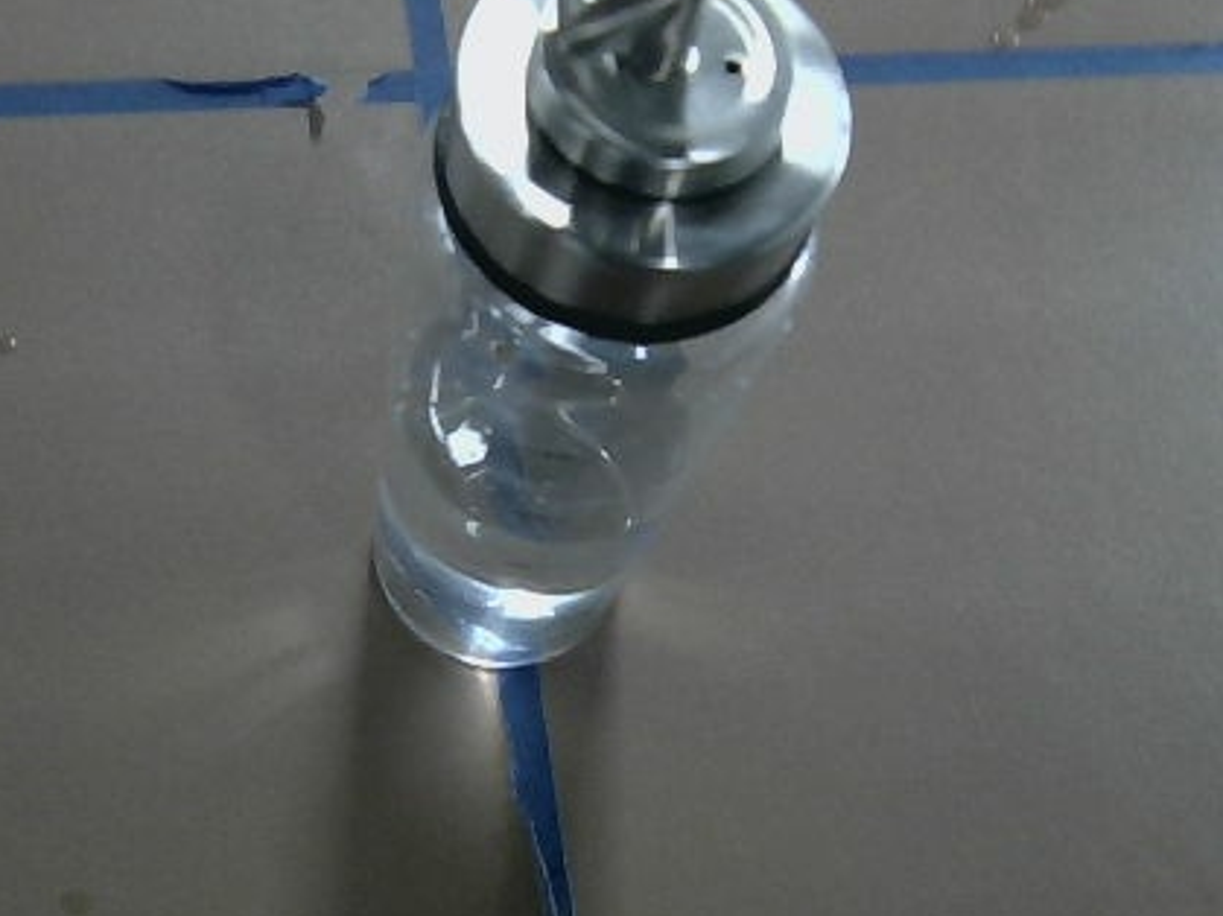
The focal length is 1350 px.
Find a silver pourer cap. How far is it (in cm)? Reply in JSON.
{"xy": [643, 126], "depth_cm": 16.2}
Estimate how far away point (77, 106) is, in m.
0.345
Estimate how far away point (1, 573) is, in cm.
30.9
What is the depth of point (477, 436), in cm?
21.4
